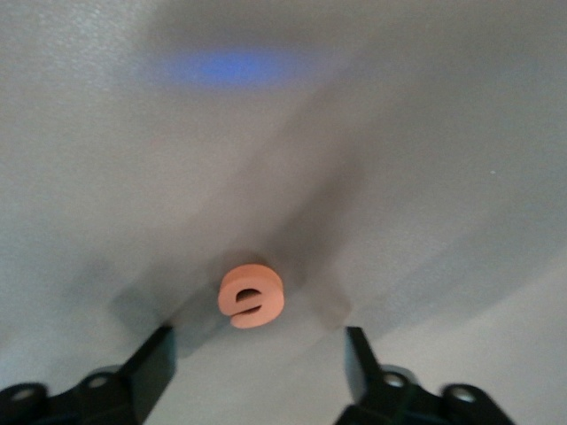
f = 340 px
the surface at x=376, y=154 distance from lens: 0.118 m
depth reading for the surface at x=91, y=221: 0.121 m
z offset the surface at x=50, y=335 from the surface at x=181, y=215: 0.021 m
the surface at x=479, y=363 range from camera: 0.176 m
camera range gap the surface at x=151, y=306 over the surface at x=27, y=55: 0.046 m
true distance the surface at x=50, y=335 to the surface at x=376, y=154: 0.152 m
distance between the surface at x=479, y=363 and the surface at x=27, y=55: 0.227 m
